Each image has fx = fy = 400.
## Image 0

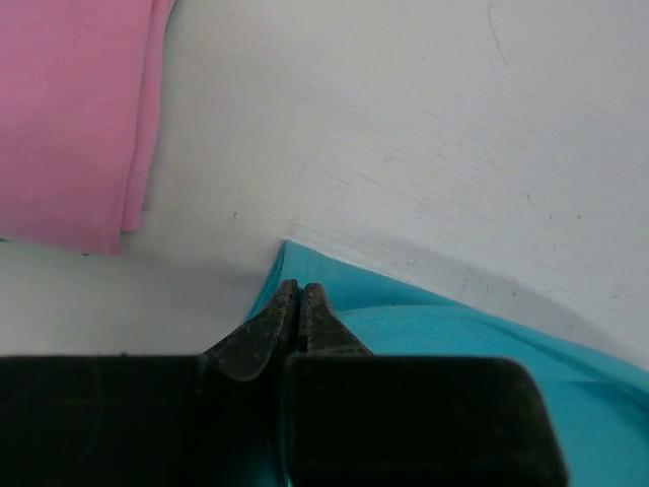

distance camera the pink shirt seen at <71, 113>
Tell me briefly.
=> About 0.162 m.
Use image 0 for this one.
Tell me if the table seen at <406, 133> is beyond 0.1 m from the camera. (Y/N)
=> Y
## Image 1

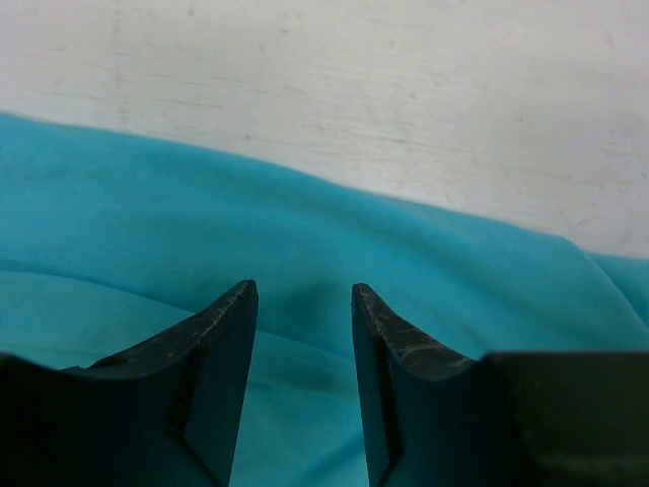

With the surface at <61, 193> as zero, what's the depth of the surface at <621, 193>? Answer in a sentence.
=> The gap is 0.030 m.
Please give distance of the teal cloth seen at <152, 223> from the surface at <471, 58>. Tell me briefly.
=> Straight line: 0.171 m.
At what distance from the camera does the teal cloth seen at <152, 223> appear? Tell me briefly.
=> Approximately 0.176 m.
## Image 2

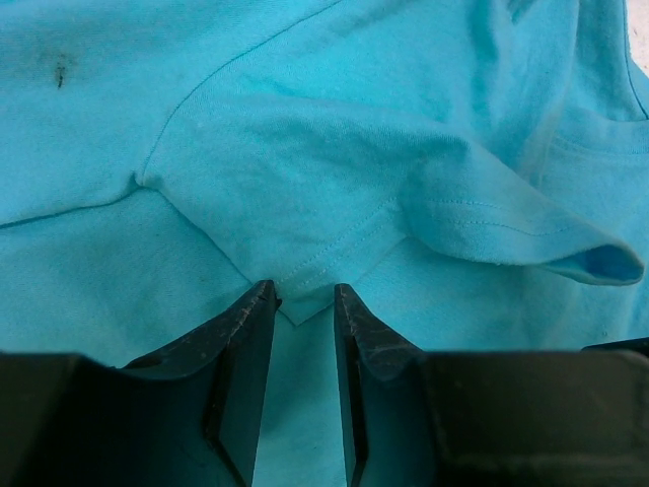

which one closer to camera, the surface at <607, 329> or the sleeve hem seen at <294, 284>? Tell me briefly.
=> The sleeve hem seen at <294, 284>, it seems.
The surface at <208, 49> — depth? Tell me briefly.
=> 0.136 m.
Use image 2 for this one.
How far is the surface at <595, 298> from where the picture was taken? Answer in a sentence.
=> It's roughly 0.192 m from the lens.
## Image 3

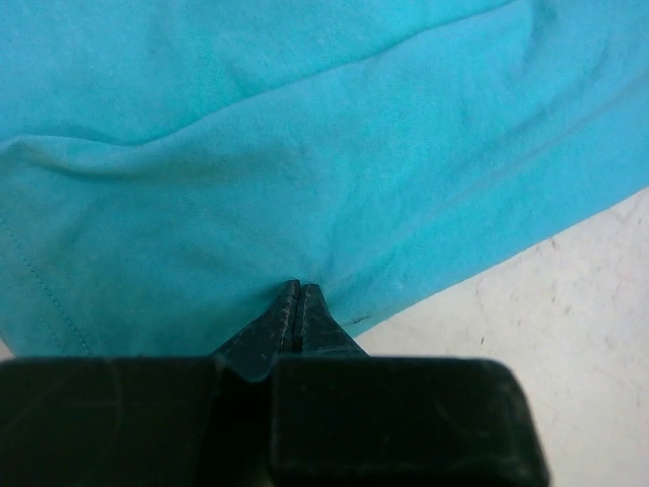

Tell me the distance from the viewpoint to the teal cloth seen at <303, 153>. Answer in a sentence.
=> The depth is 0.137 m.
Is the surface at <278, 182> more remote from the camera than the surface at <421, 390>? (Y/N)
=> Y
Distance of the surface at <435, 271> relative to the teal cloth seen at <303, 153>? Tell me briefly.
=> approx 0.069 m
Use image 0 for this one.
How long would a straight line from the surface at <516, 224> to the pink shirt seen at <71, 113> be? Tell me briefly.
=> About 0.240 m, straight-line.
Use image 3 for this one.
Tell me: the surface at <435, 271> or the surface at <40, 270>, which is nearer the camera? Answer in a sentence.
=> The surface at <40, 270> is closer to the camera.
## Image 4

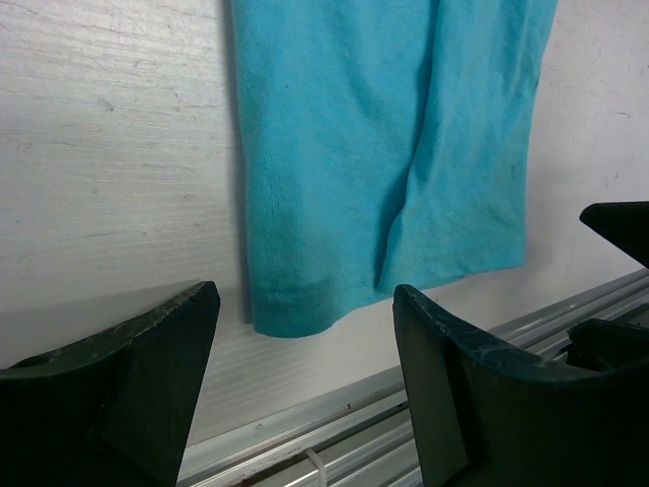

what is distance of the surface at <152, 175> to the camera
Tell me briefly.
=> About 0.129 m.
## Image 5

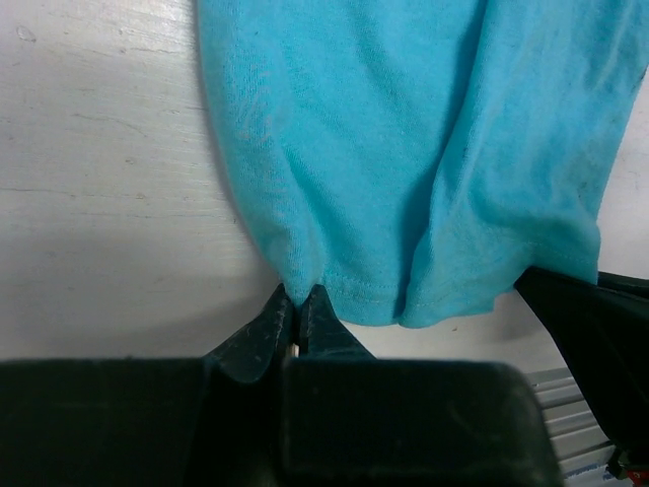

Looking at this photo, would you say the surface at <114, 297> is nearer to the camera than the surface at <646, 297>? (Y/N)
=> Y
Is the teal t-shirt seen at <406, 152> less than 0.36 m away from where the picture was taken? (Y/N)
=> Y
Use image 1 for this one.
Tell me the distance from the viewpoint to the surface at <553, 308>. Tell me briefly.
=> Depth: 0.188 m.
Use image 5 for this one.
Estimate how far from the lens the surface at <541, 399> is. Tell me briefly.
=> Close to 0.256 m.
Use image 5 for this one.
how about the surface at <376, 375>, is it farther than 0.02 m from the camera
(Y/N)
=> Y
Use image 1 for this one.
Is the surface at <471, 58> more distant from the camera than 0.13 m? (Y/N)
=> Y
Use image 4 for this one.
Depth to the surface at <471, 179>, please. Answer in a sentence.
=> The camera is 0.210 m from the surface at <471, 179>.
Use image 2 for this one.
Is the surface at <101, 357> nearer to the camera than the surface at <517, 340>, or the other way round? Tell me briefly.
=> Closer: the surface at <101, 357>
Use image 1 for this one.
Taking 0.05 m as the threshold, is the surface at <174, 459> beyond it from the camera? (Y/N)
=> Y
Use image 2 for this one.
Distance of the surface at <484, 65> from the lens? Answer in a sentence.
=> I'd say 0.166 m.
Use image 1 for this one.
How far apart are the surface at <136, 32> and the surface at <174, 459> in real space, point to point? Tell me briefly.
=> About 0.180 m apart.
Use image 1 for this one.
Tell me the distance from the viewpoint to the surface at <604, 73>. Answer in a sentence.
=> It's roughly 0.202 m from the lens.
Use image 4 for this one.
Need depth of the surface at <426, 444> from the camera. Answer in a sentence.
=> The depth is 0.104 m.
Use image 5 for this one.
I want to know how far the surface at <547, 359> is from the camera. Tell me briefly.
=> 0.236 m.
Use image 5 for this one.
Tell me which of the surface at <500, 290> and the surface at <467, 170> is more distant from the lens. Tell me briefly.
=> The surface at <500, 290>.
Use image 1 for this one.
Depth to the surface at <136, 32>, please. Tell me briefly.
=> About 0.178 m from the camera.
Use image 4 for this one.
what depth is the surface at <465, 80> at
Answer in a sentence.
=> The surface at <465, 80> sits about 0.187 m away.
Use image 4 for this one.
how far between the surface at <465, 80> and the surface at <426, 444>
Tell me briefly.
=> approx 0.160 m
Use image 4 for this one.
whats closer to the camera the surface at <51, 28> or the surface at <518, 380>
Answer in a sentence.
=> The surface at <518, 380> sits closer.
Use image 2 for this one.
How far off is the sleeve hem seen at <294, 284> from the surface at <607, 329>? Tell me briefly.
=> Straight line: 0.160 m.
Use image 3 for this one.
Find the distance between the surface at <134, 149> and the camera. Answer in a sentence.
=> That's 0.129 m.
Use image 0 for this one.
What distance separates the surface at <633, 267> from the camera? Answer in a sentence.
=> The depth is 0.253 m.
